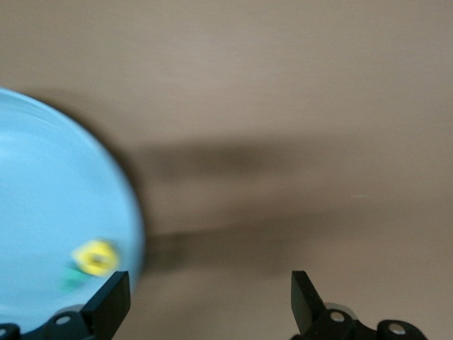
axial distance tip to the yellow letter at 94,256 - 48 mm
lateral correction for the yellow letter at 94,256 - left
